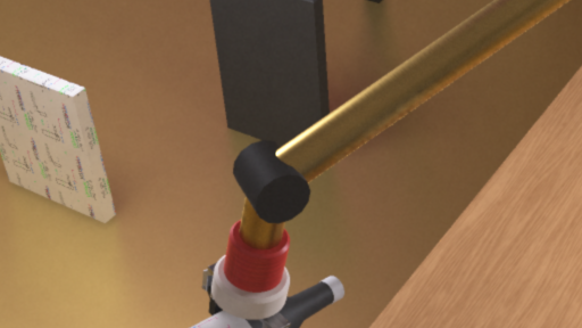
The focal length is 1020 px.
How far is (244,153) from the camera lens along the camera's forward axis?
0.985 meters

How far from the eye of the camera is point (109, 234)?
108.73 inches

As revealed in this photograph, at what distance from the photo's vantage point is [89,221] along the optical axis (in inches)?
110.60

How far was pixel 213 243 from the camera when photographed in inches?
106.36

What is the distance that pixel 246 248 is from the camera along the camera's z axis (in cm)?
100.8
